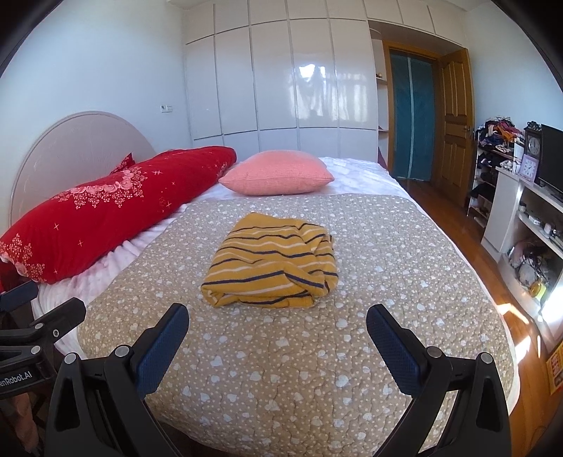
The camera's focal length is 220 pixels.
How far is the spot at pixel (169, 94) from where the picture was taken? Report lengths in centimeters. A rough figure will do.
170

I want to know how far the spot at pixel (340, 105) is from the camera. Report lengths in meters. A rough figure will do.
1.82

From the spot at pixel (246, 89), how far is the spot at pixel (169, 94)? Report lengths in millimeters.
847

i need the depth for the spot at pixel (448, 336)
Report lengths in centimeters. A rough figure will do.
24

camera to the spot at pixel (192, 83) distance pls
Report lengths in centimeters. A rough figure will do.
187

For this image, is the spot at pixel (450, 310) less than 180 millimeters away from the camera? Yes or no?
No

